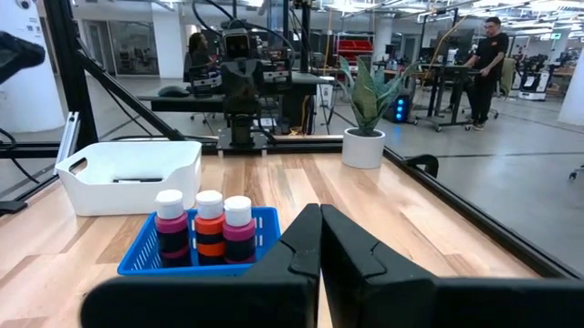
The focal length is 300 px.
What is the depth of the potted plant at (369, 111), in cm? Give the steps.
True size ≈ 21.3 cm
Edges: (362, 167), (375, 72)
Size in pixels = √((375 - 362)² + (167 - 72)²) = 96 px
Depth = focal length × true size / size in pixels = 300 × 21.3 / 96 = 66.6 cm
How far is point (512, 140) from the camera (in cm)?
390.4
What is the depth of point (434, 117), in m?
4.582
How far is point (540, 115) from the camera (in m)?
4.567
